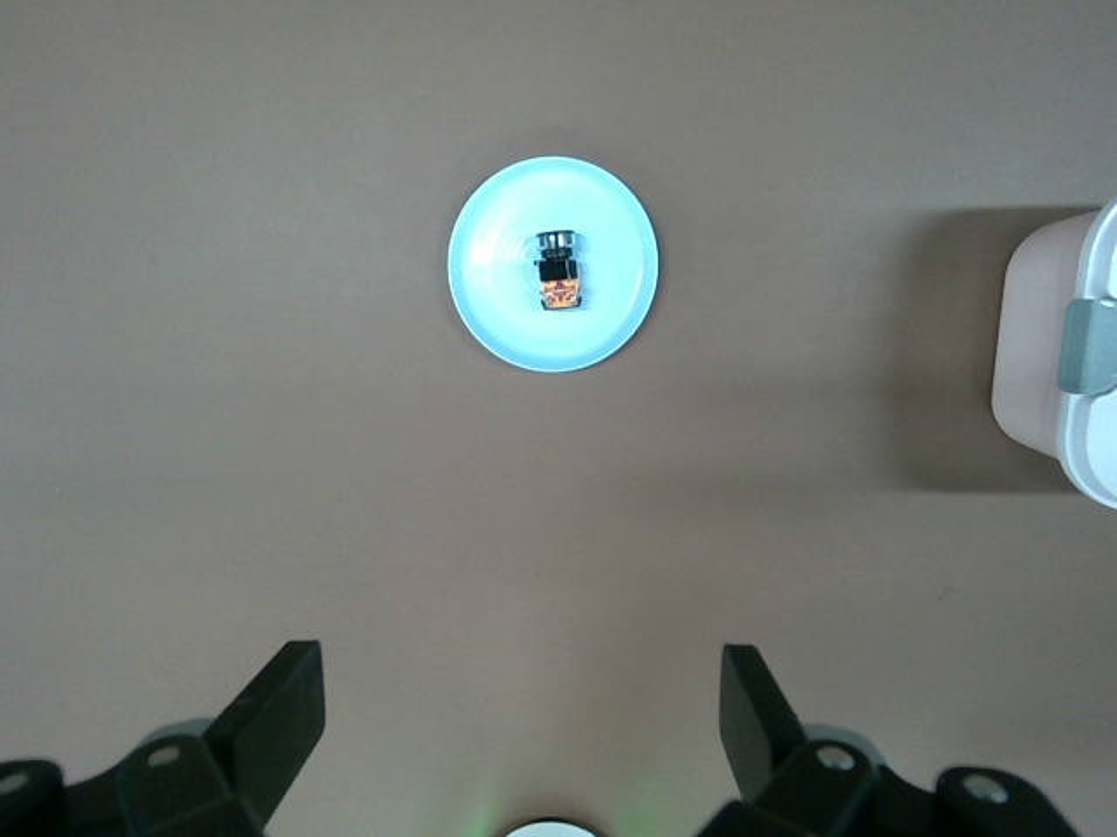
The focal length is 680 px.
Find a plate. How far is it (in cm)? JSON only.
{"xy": [545, 192], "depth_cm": 59.4}
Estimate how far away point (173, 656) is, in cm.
69.8
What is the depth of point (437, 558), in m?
0.667
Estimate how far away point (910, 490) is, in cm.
63.7
